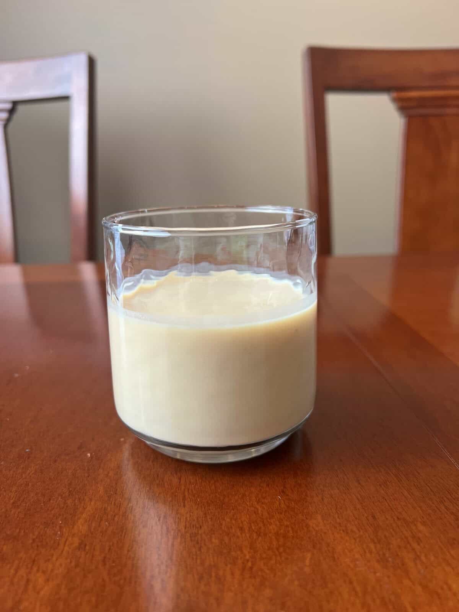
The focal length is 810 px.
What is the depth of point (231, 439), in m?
0.305
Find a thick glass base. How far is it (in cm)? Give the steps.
Position in the image: (217, 451)
Edge pixels: (137, 436), (301, 425)
Size in the image = √((301 - 137)² + (436 - 425)²) = 164 px
Physical size ≈ 6.3 cm
Distance = focal length · physical size / size in the image = 810 · 6.3 / 164 = 31.1 cm
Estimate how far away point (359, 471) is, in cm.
31.0
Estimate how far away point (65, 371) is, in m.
0.409
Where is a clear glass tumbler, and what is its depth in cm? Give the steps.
Position in the image: (212, 327)
Edge pixels: (209, 208), (218, 461)
Size in the image = √((218 - 209)² + (461 - 208)²) = 253 px
Physical size ≈ 9.6 cm
Distance = focal length · physical size / size in the image = 810 · 9.6 / 253 = 30.7 cm
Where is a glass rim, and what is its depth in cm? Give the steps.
Position in the image: (192, 231)
Edge pixels: (102, 224), (315, 218)
Size in the image = √((315 - 102)² + (224 - 218)²) = 213 px
Physical size ≈ 8.0 cm
Distance = focal length · physical size / size in the image = 810 · 8.0 / 213 = 30.4 cm
